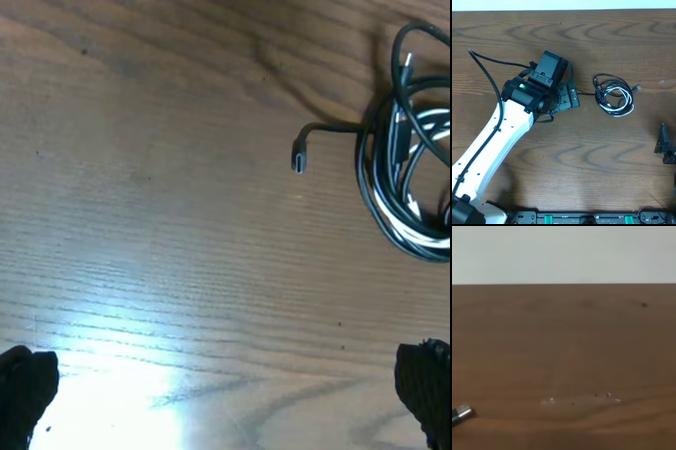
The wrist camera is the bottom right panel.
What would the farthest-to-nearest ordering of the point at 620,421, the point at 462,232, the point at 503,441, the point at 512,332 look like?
the point at 462,232
the point at 512,332
the point at 620,421
the point at 503,441

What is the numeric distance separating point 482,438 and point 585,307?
11.30 inches

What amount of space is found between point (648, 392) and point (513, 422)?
5.80 inches

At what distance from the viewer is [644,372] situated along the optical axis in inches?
16.01

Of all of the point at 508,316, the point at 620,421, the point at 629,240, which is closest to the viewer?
the point at 620,421

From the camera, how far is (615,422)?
33.7cm

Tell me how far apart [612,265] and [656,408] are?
0.31m

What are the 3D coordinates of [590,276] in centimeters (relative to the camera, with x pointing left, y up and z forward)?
(-4.3, 10.7, 60.9)

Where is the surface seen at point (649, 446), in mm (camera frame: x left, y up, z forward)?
(-74, -95, 316)

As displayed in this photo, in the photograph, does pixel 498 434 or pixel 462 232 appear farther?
pixel 462 232

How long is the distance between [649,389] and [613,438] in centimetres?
8.5

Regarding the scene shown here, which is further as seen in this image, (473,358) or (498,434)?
(473,358)

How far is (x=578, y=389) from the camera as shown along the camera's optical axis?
0.38 m

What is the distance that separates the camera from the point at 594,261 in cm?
59.6

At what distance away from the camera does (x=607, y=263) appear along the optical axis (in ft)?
1.97

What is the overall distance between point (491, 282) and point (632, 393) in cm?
33.6

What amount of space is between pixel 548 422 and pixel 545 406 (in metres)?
0.02

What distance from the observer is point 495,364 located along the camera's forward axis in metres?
0.41

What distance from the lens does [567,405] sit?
0.35 meters

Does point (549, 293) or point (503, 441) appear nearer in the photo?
point (503, 441)

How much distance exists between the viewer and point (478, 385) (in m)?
0.37

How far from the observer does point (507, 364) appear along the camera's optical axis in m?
0.41

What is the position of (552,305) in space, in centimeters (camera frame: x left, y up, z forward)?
(1.9, 5.1, 54.2)
